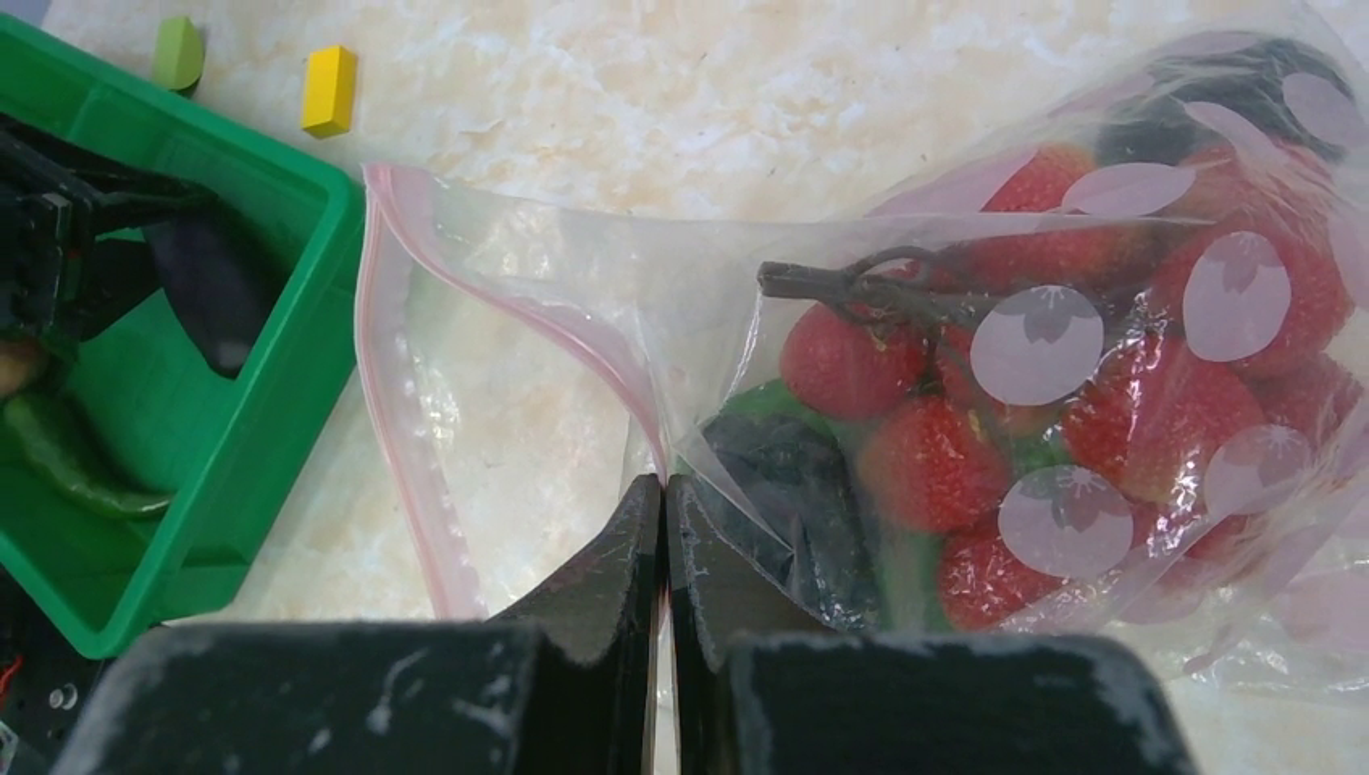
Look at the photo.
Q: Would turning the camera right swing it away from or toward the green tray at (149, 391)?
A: Away from
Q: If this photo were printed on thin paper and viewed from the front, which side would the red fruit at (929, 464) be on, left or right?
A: Right
